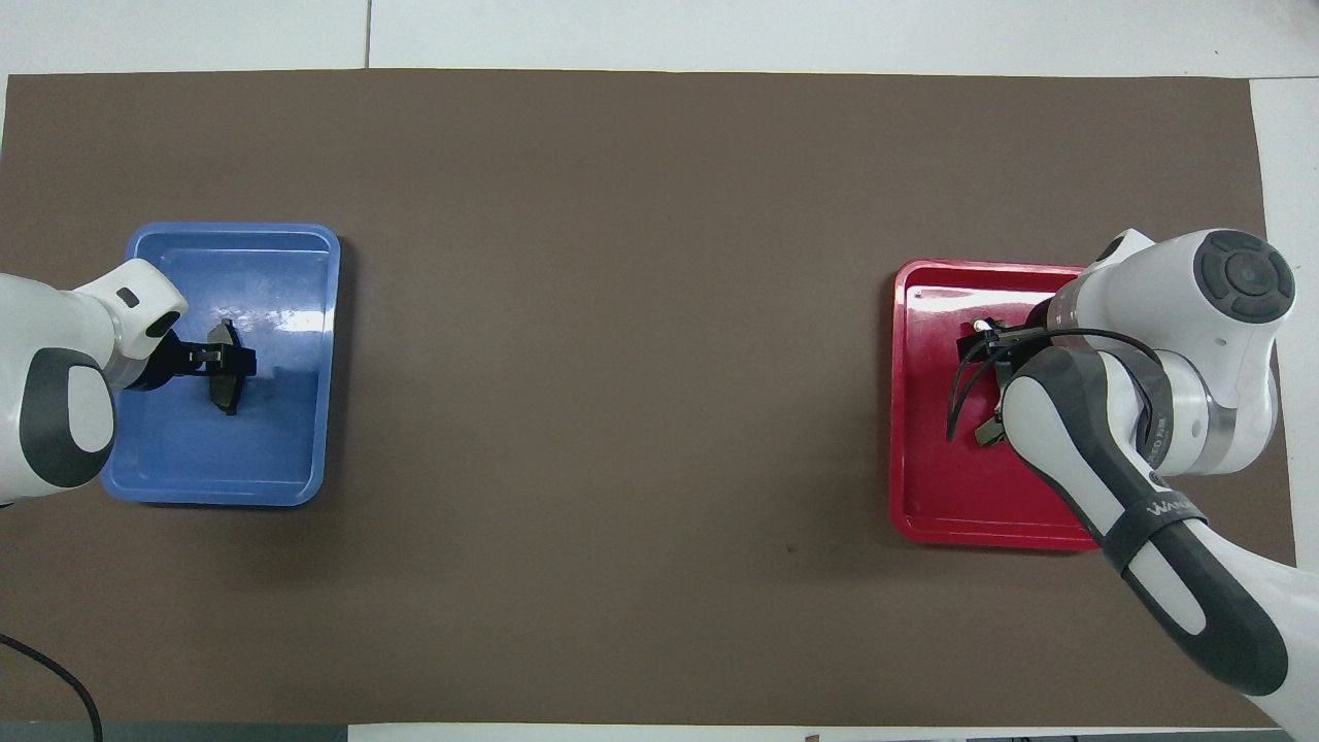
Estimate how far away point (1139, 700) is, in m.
0.814
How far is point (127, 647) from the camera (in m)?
0.814
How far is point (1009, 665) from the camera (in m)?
0.818
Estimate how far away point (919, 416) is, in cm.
84.7
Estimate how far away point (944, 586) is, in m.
0.834
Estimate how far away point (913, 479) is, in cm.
83.2
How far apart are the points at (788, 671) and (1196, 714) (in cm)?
47.2
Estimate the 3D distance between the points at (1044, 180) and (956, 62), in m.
0.187
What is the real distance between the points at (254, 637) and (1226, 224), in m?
1.274
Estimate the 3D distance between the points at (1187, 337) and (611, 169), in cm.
62.4
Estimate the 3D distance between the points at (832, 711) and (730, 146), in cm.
68.8
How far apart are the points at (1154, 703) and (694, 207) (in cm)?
79.1
